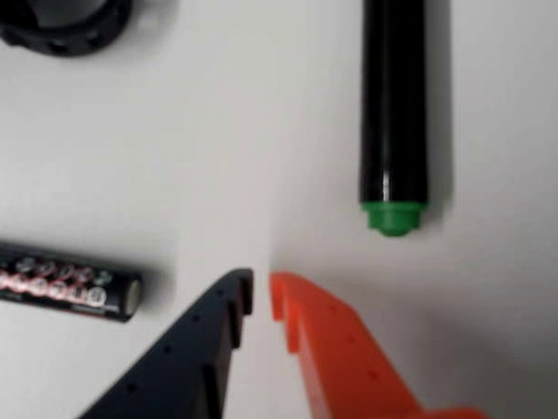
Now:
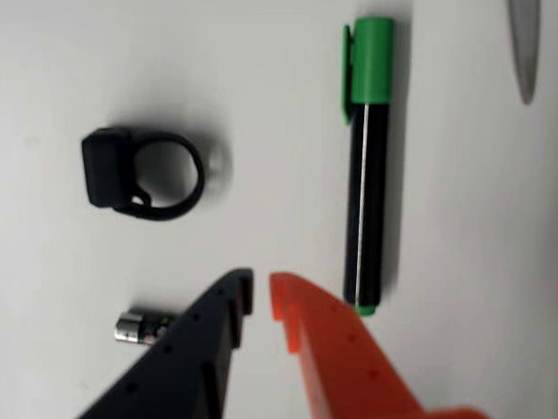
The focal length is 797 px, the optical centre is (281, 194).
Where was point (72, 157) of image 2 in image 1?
out of view
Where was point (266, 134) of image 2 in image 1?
out of view
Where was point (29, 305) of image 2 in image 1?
out of view
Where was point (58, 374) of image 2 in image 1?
out of view
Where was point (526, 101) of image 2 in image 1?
out of view
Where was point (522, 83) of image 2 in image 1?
out of view
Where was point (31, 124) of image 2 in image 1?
out of view
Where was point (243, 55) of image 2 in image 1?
out of view
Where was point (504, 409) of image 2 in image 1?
out of view
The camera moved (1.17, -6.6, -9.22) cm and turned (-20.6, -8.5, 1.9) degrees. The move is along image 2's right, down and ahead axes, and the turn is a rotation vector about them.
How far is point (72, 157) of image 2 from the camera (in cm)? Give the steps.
Match in image 1: out of view, so can't triangulate
Estimated depth ≈ 21.6 cm
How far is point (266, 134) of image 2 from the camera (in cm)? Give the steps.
Match in image 1: out of view, so can't triangulate
Estimated depth ≈ 20.6 cm
